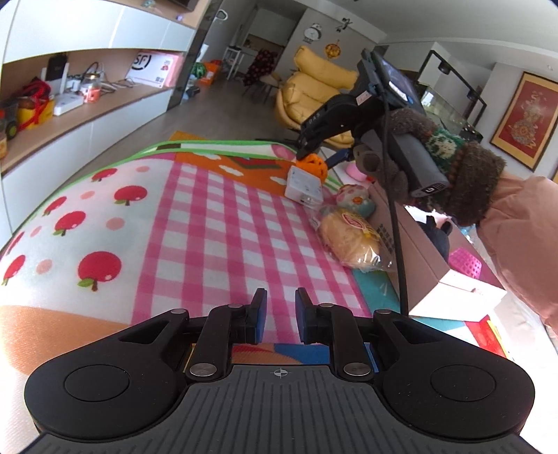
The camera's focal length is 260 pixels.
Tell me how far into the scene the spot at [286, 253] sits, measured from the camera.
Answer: 9.2 inches.
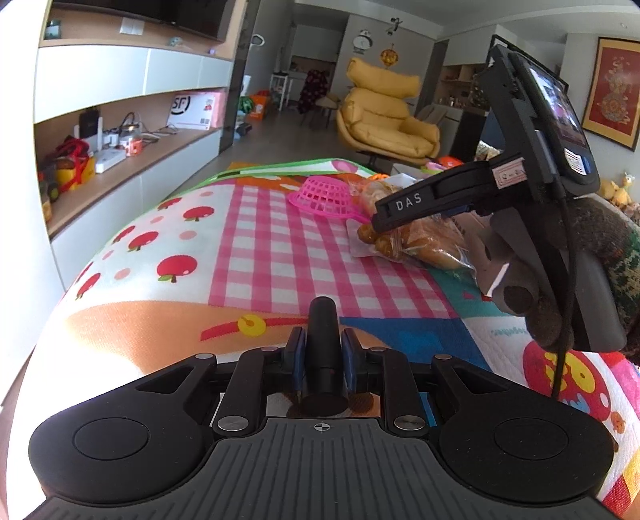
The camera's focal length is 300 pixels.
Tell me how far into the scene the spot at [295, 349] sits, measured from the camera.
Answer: 4.3 inches.
